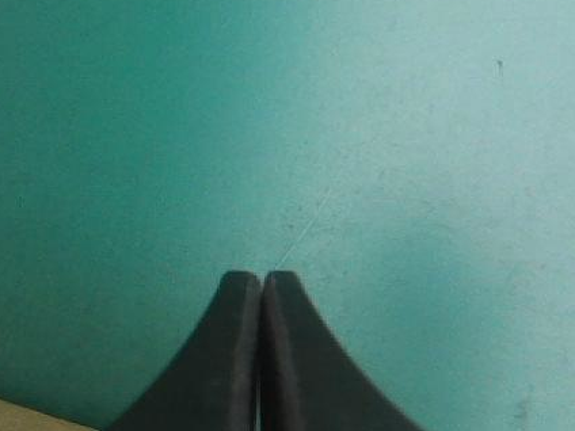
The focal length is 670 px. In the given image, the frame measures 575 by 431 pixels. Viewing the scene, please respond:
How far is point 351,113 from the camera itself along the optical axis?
0.318 meters

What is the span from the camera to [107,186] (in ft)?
1.108

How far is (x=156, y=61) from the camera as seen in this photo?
13.26 inches

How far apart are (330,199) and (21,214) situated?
15.8 cm

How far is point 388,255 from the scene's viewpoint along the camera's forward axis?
1.013 ft

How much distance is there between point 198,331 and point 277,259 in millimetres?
222

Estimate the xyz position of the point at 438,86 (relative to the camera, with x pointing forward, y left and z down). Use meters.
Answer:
(0.311, -0.070, -0.060)

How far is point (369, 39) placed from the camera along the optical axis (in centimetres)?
31.8

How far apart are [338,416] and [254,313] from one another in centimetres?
2.8

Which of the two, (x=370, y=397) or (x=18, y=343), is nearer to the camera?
(x=370, y=397)

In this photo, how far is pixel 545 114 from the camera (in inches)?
11.85

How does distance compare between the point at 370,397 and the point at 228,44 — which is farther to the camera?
the point at 228,44

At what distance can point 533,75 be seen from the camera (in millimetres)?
303

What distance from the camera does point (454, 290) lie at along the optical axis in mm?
302

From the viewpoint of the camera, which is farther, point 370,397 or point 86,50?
point 86,50

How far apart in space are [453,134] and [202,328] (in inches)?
9.21

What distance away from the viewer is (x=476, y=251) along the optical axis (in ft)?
0.990

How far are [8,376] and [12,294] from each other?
0.125 ft

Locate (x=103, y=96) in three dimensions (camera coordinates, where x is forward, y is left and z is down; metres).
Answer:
(0.340, 0.096, -0.061)

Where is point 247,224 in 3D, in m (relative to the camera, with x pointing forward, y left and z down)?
(0.323, 0.019, 0.004)

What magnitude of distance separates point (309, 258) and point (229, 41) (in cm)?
11.5
